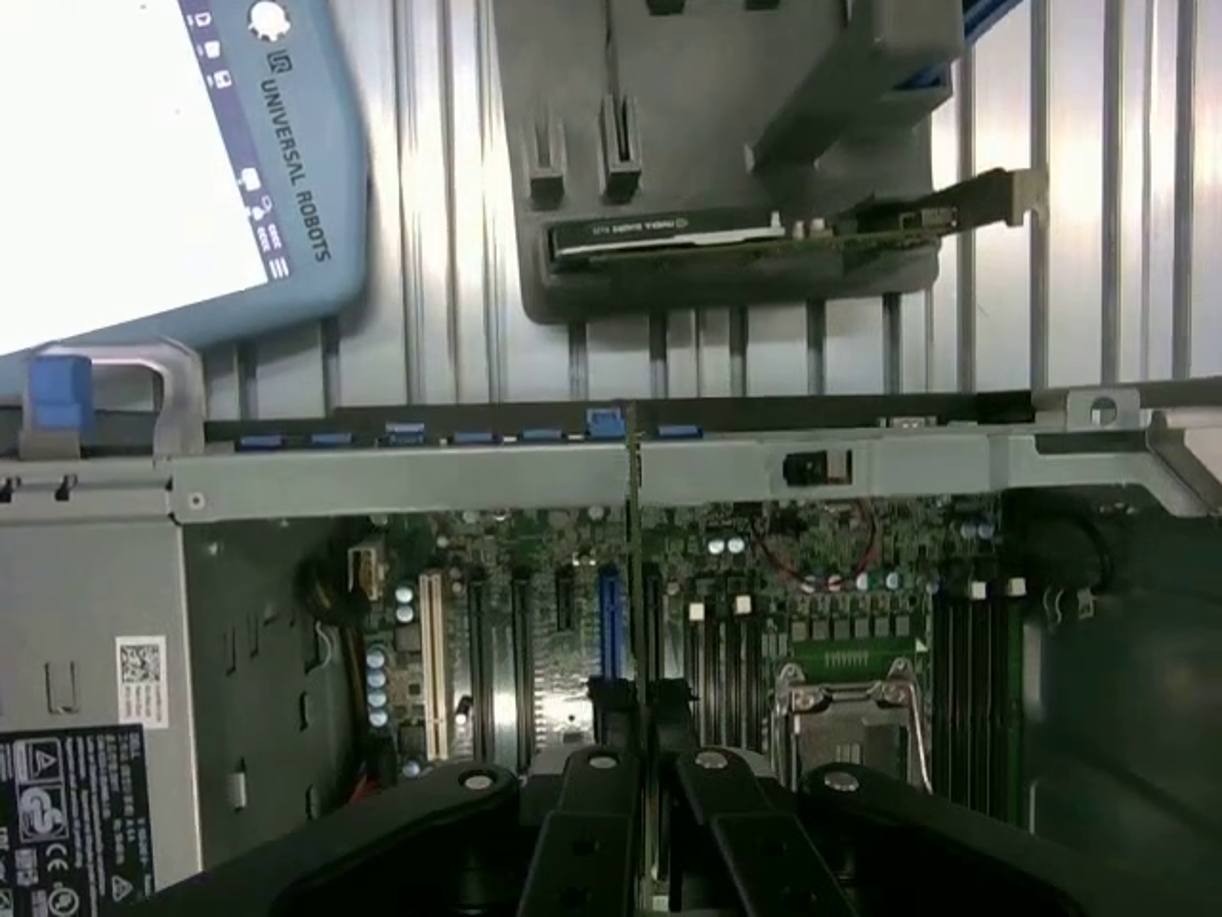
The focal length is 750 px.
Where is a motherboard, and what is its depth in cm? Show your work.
Location: (808, 621)
Edges: (363, 658), (1011, 658)
Apparent size = 1011 - 363 = 648 px
True size ≈ 31.4 cm
Distance = focal length * true size / apparent size = 750 * 31.4 / 648 = 36.3 cm
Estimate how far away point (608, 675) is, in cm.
35.3
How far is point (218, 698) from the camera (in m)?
0.220
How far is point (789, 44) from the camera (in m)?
0.361
